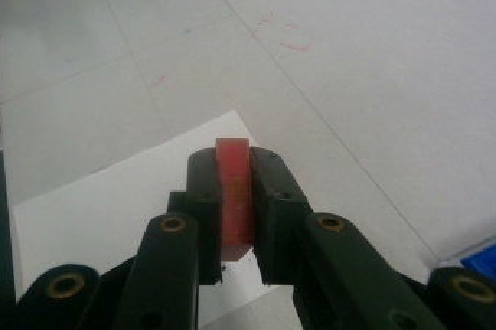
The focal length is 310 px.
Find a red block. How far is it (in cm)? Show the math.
Location: (231, 147)
Edge pixels: (232, 139), (239, 260)
Span in the image = √((239 − 232)² + (260 − 139)²) = 121 px
Physical span ≈ 4.1 cm
Depth = focal length × physical span / span in the image = 310 × 4.1 / 121 = 10.5 cm
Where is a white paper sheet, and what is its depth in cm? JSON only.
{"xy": [78, 225], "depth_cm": 17.7}
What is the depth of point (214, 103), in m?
0.212
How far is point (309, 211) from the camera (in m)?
0.076
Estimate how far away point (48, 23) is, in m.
0.276
